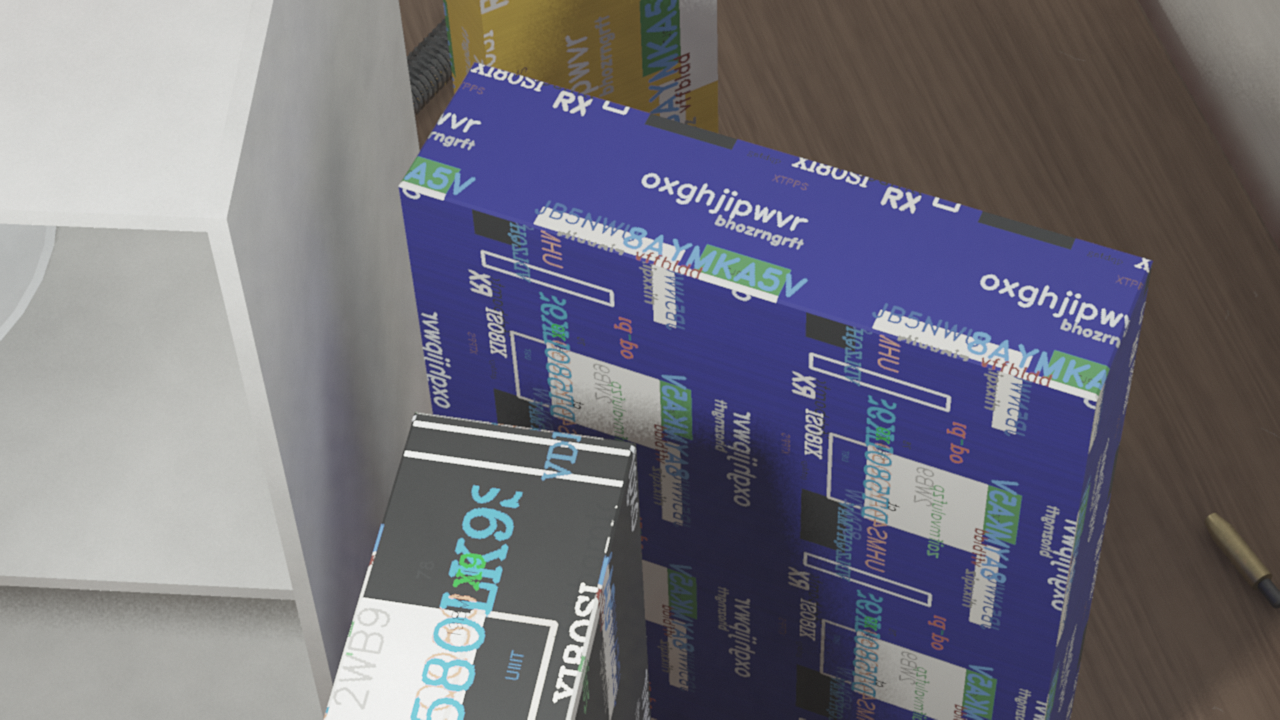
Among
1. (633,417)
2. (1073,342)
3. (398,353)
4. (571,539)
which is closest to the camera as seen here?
(571,539)

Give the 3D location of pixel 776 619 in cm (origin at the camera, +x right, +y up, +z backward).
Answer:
(4.3, -8.2, -89.1)

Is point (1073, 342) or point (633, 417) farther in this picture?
point (633, 417)

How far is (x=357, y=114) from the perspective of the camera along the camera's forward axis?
0.861 m

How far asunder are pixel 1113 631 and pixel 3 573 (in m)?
0.399

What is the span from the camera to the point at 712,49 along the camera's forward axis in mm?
1067

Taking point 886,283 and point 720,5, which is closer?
point 886,283

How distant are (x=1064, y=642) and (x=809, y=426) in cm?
12.0

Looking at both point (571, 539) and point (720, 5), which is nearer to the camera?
point (571, 539)

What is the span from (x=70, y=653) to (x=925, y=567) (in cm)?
33.7

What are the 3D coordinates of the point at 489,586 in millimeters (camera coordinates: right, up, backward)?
(-36, -54, -678)

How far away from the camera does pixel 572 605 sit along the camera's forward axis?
2.211 ft

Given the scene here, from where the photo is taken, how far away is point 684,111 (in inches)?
42.76

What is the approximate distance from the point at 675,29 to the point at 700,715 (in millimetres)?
259

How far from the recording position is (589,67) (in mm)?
1041

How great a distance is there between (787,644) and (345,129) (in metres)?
0.216

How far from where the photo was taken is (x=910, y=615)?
858 millimetres

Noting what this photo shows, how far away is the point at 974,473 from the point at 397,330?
247mm

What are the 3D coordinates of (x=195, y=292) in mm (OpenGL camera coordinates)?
(-139, 21, -888)

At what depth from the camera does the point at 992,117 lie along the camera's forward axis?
1.156m

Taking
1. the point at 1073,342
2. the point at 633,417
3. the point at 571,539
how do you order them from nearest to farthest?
1. the point at 571,539
2. the point at 1073,342
3. the point at 633,417

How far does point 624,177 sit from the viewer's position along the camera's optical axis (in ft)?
2.597

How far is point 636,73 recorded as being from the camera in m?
1.056
